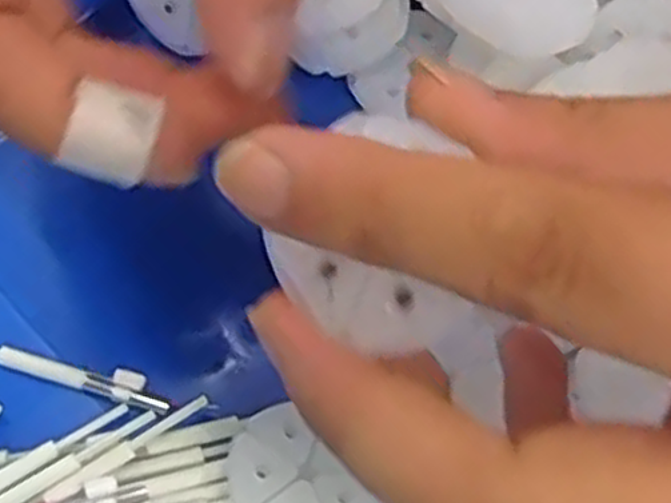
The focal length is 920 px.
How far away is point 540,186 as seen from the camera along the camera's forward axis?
0.402ft

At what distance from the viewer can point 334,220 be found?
0.13 metres

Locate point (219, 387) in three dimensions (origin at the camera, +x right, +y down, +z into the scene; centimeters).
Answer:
(-3.0, 3.5, 23.7)

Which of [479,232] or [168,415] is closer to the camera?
[479,232]

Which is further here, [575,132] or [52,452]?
[52,452]

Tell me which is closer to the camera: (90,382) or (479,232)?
(479,232)

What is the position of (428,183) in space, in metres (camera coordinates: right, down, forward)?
(0.013, -0.009, 0.127)

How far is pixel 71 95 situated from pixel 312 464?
0.11m

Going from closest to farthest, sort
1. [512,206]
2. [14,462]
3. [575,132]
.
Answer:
[512,206], [575,132], [14,462]

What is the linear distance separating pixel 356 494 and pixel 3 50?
13.3 centimetres

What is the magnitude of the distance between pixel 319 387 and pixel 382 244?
0.03 metres

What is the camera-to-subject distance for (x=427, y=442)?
0.448 feet

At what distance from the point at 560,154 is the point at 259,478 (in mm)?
115

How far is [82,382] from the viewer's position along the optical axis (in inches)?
9.22

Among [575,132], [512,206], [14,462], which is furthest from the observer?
[14,462]

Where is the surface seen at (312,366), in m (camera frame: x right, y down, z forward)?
(-0.004, 0.019, 0.149)

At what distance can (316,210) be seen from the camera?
131 mm

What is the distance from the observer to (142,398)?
0.23 m

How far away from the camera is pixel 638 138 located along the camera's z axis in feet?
0.49

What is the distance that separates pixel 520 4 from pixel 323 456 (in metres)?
0.12

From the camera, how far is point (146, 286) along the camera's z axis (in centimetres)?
24.5

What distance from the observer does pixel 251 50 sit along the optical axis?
0.16 meters

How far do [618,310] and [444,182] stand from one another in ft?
0.09
